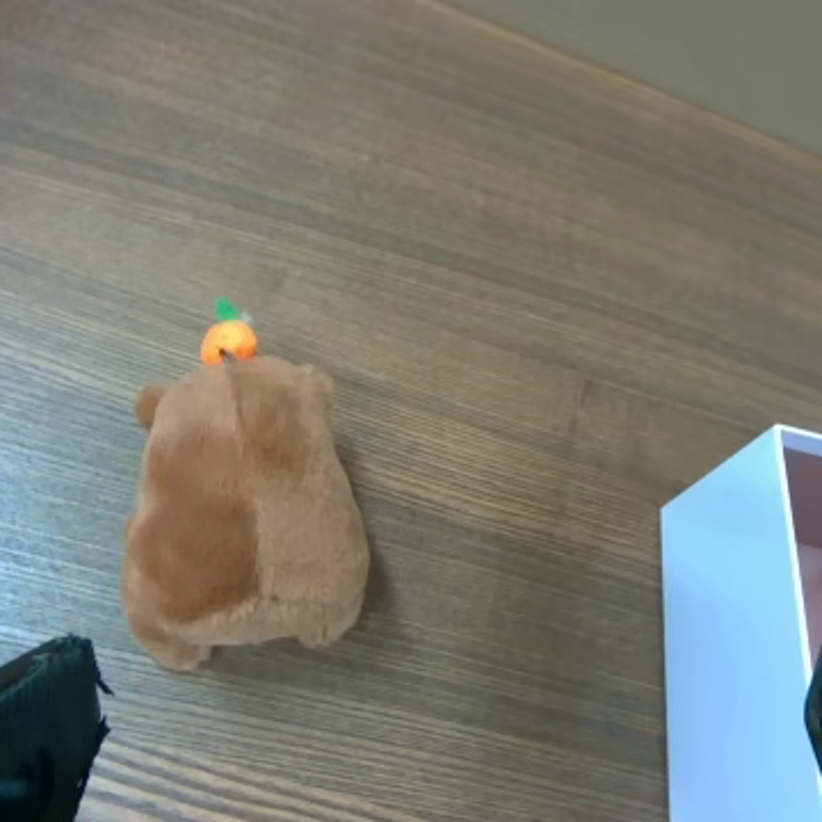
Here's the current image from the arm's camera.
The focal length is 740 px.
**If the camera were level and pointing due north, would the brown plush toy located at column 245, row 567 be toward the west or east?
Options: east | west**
west

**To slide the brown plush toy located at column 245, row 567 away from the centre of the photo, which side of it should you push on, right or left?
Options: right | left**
right

